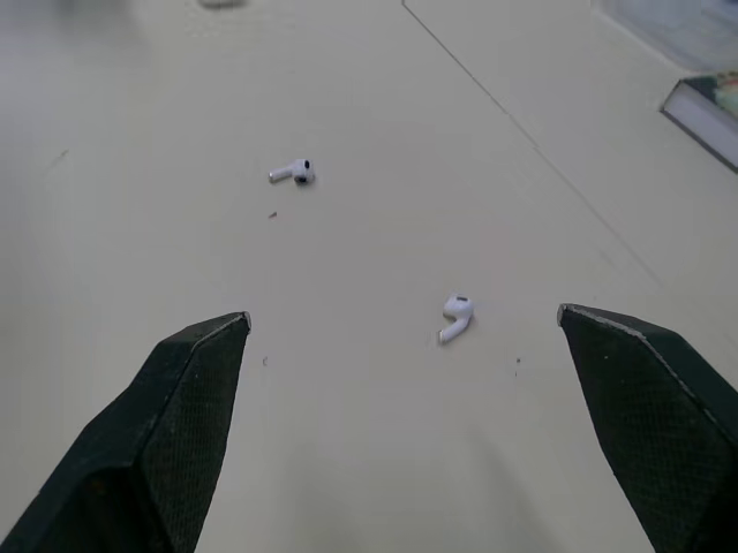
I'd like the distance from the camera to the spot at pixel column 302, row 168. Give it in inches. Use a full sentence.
From where the picture was taken, the spot at pixel column 302, row 168 is about 11.9 in away.

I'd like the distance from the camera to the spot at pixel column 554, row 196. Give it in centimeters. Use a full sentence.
The depth of the spot at pixel column 554, row 196 is 33.2 cm.

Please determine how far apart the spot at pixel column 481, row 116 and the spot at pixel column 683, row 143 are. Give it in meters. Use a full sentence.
The actual distance between the spot at pixel column 481, row 116 and the spot at pixel column 683, row 143 is close to 0.186 m.

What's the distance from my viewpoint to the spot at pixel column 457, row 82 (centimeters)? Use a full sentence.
The camera is separated from the spot at pixel column 457, row 82 by 40.1 cm.

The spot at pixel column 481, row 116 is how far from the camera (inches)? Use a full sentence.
The estimated depth of the spot at pixel column 481, row 116 from the camera is 14.8 in.

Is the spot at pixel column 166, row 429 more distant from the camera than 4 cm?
Yep.

